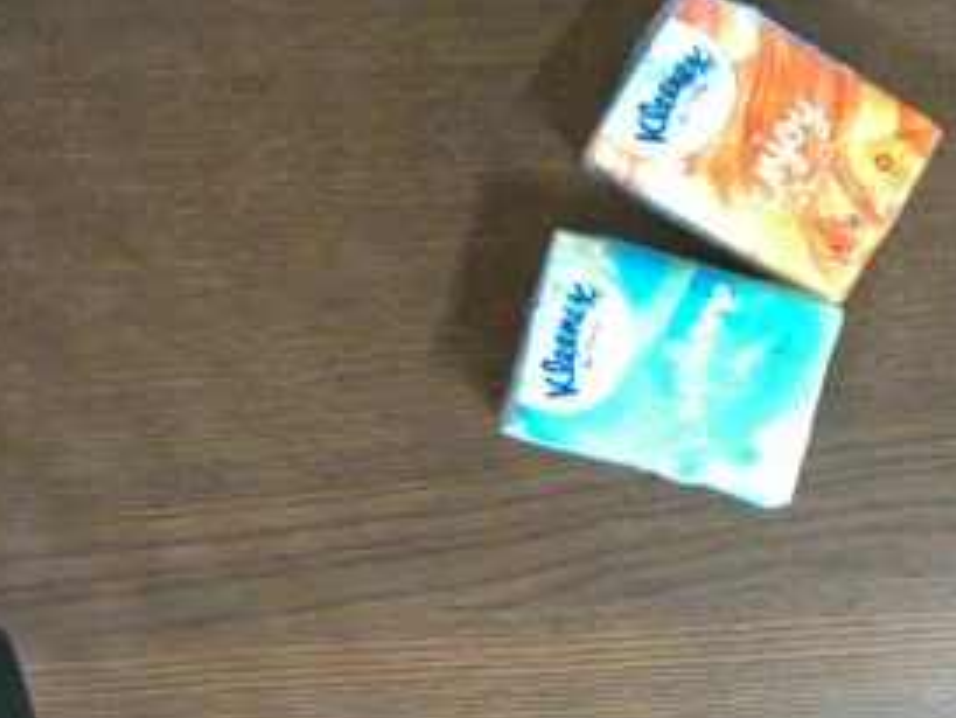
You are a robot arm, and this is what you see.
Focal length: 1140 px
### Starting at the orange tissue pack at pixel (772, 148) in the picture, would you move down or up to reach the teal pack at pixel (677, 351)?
down

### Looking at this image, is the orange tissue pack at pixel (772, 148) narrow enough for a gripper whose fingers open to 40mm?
Nope.

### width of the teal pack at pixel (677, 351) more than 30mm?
Yep.

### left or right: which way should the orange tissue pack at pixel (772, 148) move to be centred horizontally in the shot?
left

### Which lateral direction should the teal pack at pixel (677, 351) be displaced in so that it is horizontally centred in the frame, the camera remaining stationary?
left

